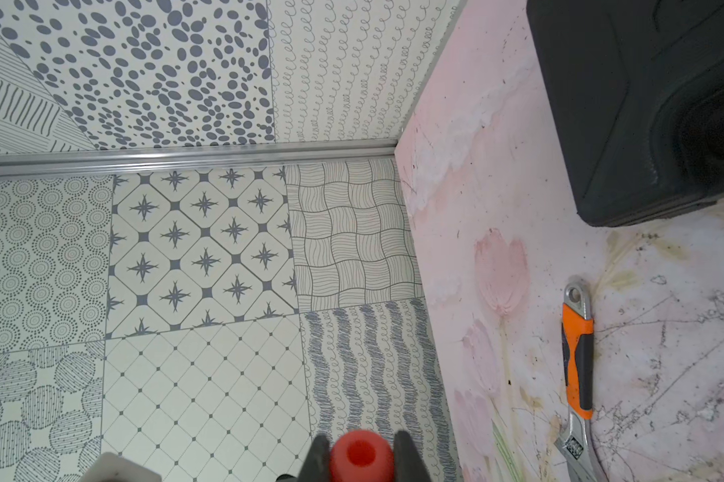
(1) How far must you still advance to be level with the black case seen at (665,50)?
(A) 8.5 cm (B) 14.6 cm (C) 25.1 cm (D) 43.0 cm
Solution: B
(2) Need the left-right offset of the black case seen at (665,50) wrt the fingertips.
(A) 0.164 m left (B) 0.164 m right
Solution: B
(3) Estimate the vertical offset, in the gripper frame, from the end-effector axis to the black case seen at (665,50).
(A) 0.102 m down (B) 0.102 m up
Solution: B
